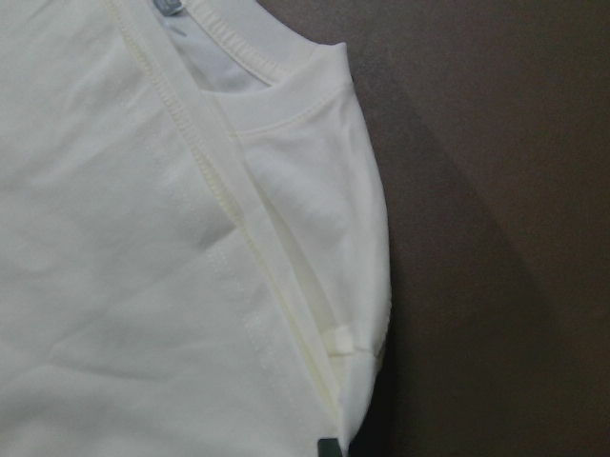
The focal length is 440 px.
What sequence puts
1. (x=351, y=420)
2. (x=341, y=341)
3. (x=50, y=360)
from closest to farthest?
(x=351, y=420), (x=341, y=341), (x=50, y=360)

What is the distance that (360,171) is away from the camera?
0.20m

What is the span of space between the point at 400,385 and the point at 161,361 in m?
0.11

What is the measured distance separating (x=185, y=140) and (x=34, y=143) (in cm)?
8.2

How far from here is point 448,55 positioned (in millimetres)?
201

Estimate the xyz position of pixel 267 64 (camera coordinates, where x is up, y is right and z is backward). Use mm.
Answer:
(79, -19, -215)

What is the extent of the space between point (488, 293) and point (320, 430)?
89mm

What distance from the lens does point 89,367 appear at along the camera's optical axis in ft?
0.67

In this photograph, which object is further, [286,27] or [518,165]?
[286,27]

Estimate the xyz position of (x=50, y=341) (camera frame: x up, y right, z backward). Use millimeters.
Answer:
(-54, -121, -209)

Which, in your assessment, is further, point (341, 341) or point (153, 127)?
point (153, 127)

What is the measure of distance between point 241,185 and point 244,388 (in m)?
0.09

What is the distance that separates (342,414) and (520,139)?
13.6 cm

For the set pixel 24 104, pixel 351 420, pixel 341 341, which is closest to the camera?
pixel 351 420

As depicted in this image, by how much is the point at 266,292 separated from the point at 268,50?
117 millimetres

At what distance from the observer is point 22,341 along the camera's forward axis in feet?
0.69

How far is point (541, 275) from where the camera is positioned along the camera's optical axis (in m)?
0.18

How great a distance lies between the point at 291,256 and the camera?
19.6 centimetres

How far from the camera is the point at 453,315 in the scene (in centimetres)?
18.4

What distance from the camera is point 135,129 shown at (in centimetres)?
21.9

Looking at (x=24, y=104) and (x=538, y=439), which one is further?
(x=24, y=104)

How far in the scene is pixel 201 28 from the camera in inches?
8.78

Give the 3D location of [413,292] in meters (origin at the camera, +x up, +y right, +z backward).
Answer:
(-0.028, 0.046, -0.188)
